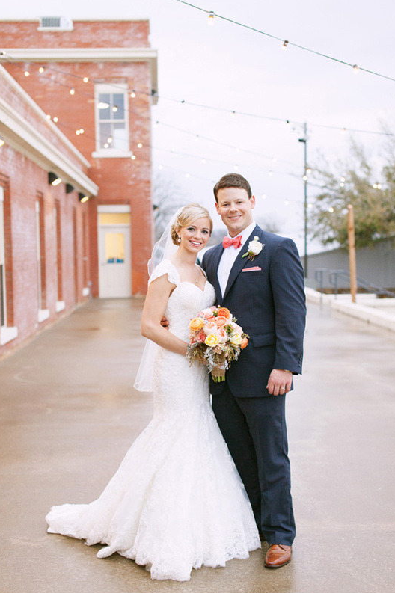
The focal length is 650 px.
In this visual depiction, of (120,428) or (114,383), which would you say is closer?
(120,428)

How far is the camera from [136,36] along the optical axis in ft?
67.8

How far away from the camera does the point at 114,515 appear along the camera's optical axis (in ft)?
11.3

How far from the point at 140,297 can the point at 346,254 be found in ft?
42.0

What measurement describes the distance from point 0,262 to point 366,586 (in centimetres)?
883

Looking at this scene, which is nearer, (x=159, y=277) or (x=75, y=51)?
(x=159, y=277)

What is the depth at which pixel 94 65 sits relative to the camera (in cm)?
2026

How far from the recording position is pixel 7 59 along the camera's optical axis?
755 inches

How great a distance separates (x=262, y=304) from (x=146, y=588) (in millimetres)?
1491

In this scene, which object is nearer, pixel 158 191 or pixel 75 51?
pixel 75 51

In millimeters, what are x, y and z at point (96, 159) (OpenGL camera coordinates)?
(-3230, 4362, -20747)

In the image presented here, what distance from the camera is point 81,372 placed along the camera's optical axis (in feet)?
28.3

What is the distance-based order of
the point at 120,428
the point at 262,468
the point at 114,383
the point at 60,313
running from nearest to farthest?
1. the point at 262,468
2. the point at 120,428
3. the point at 114,383
4. the point at 60,313

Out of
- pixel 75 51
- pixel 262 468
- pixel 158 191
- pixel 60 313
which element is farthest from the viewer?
pixel 158 191

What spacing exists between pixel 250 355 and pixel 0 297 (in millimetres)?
7489

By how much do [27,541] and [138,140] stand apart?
1831 centimetres

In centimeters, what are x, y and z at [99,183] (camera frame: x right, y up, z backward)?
(-312, 361, -2079)

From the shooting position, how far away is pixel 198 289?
11.6 ft

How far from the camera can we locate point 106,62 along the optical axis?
20.3m

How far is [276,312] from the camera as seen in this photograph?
10.9ft

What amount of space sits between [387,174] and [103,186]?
13.7 metres

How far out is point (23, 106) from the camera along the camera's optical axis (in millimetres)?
11407

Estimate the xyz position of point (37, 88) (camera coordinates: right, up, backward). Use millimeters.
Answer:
(-5005, 6516, -20410)
